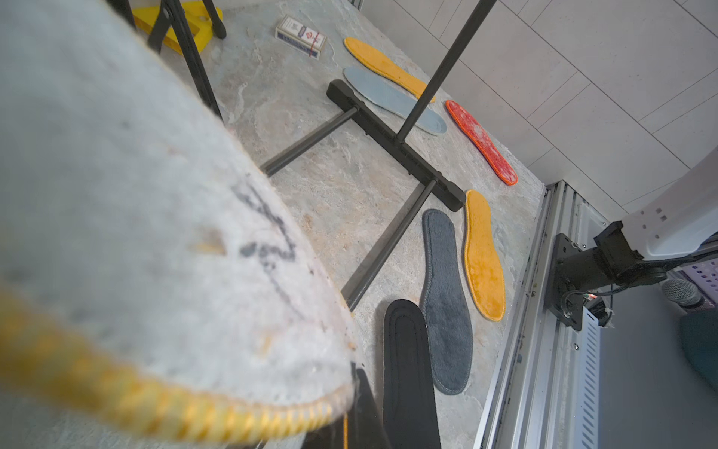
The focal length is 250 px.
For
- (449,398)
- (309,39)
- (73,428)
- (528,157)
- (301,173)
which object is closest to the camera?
(73,428)

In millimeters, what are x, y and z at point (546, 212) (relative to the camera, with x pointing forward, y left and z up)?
(586, -465, 50)

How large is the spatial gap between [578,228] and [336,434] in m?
0.75

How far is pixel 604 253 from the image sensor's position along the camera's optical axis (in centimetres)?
40.7

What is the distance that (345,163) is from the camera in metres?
0.41

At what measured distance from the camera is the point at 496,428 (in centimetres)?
31.3

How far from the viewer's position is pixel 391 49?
0.65 metres

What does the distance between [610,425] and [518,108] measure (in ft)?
2.10

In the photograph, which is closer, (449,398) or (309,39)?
(449,398)

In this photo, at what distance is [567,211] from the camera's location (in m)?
0.60

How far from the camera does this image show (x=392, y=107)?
1.739ft

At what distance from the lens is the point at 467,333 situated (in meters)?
0.35

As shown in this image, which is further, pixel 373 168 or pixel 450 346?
pixel 373 168

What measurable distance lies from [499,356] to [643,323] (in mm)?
427

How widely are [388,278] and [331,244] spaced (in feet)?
0.30

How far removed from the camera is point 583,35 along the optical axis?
0.52m

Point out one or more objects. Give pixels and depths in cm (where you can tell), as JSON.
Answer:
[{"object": "small card box", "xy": [301, 36], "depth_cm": 50.2}, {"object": "whitish insole", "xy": [136, 234]}]

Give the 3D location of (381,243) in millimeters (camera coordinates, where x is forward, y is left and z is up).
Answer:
(366, -47, -12)
